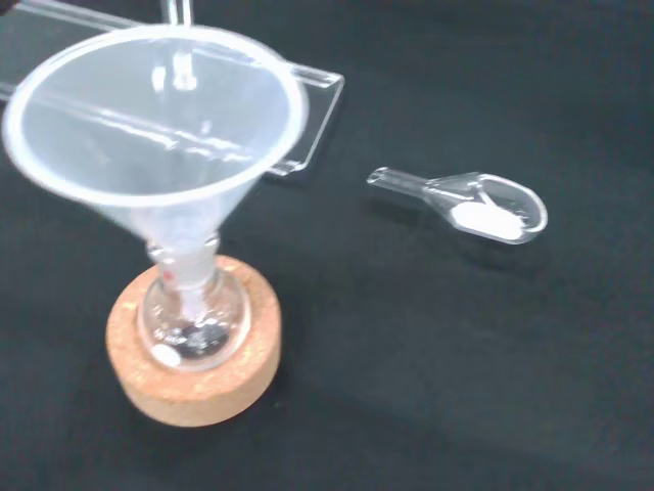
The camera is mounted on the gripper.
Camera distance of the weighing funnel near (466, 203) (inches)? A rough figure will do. ~15in
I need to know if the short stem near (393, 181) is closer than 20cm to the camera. no
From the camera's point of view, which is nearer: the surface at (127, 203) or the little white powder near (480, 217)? the surface at (127, 203)
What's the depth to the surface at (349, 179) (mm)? ~393mm
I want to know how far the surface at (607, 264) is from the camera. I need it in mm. ~368mm
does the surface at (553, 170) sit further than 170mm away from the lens yes
